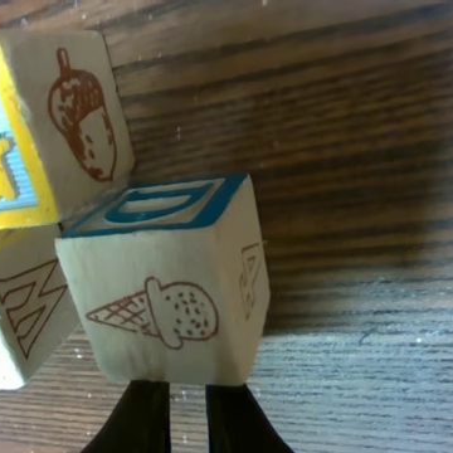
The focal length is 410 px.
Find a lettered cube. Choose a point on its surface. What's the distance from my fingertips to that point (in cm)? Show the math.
Where the fingertips would meet: pixel (198, 374), depth ≈ 9.5 cm
Lettered cube: pixel (161, 252), depth ≈ 6.3 cm
Forward = object depth - fingertip depth = 6.3 - 9.5 = -3.2 cm
Right of the fingertips ≈ -0.6 cm
Down from the fingertips ≈ -3.1 cm
Distance = √(forward² + right² + down²) = √((-3.2)² + (-0.6)² + (-3.1)²) = 4.5 cm
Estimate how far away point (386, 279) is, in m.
0.086
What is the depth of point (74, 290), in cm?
7.2
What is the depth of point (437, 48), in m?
0.068
